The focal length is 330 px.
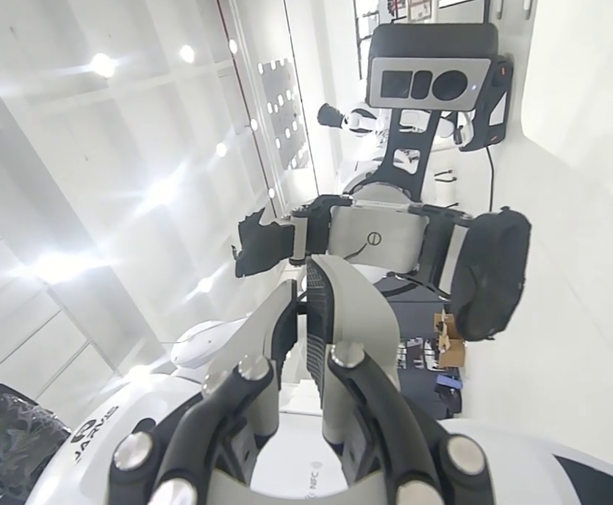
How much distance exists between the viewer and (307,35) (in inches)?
263.67

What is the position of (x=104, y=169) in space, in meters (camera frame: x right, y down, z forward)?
(-2.561, -1.023, 4.184)

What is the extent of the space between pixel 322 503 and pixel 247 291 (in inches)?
281.33

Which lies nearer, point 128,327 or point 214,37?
point 128,327

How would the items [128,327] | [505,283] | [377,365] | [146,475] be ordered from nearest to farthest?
[146,475] < [377,365] < [505,283] < [128,327]

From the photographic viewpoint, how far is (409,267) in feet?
0.745

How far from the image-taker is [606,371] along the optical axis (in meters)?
1.470

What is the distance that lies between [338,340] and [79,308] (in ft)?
15.332

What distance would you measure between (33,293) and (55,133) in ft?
5.718

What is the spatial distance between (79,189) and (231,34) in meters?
4.730

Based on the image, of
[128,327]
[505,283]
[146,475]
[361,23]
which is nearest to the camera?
[146,475]

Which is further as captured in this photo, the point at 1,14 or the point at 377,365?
the point at 1,14

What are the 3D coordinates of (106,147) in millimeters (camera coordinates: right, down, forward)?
(-2563, -1313, 4241)

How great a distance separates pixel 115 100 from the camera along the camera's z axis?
4371 millimetres

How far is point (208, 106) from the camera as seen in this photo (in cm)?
614.1

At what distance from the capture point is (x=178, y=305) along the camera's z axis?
527.5 centimetres

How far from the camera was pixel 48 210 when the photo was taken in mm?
3558

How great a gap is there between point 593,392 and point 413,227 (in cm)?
198.4

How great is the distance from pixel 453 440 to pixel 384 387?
0.020m

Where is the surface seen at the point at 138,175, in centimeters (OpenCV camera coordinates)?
(-236.1, -106.1, 463.1)

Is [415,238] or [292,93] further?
[292,93]

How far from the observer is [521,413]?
2360mm

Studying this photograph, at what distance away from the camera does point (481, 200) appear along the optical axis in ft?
12.238
